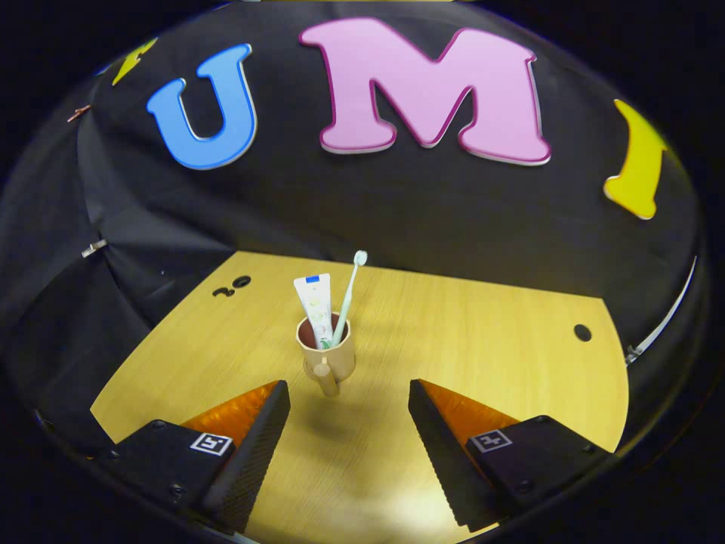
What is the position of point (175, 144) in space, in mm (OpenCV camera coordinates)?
(-401, -326, 339)

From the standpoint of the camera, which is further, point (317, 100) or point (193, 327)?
point (193, 327)

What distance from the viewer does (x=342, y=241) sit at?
54.8 centimetres

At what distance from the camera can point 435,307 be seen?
47.9cm

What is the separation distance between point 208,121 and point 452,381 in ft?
2.235

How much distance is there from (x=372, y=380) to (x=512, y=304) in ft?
1.172

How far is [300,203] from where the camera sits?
1.541 ft

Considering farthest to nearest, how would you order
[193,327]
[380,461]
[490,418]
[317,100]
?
[193,327] > [317,100] > [380,461] > [490,418]

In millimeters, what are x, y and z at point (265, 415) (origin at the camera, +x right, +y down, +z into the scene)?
(-47, 80, 93)

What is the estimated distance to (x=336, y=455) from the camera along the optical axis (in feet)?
0.773

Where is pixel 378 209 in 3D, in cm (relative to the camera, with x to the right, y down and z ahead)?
(3.2, -13.3, 44.3)

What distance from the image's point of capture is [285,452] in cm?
23.5

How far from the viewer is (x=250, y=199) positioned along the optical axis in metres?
0.480

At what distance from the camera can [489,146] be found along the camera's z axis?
0.938 ft

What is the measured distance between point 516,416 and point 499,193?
16.09 inches

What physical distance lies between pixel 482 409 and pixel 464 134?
37.4 cm

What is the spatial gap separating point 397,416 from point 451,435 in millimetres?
261

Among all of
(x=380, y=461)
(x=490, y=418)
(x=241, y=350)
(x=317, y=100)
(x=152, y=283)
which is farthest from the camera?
(x=152, y=283)

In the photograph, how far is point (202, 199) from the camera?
0.495 meters

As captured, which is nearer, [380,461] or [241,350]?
[380,461]

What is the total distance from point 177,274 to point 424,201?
2.636 ft

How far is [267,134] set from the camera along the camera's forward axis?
335 millimetres
